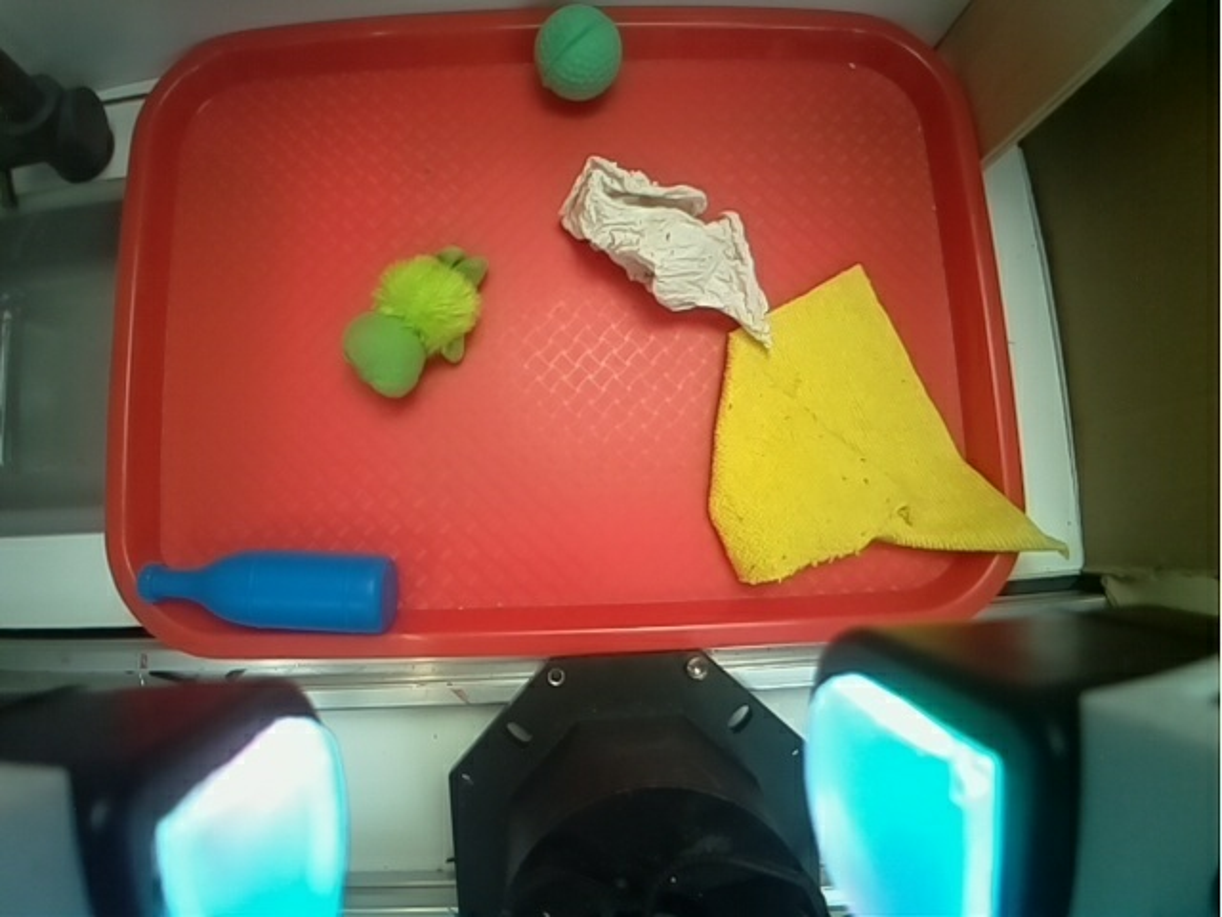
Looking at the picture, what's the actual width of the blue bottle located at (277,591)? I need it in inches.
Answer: Looks like 1.3 inches.
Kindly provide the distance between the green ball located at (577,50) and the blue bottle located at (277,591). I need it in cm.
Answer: Around 27.6 centimetres, point to point.
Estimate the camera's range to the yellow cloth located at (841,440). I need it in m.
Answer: Estimated at 0.283 metres.
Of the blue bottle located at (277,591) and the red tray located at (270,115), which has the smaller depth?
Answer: The blue bottle sits closer.
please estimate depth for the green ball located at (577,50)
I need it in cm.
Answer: Approximately 28.4 centimetres.
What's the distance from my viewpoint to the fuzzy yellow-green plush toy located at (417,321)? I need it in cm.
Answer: Its depth is about 27.0 centimetres.
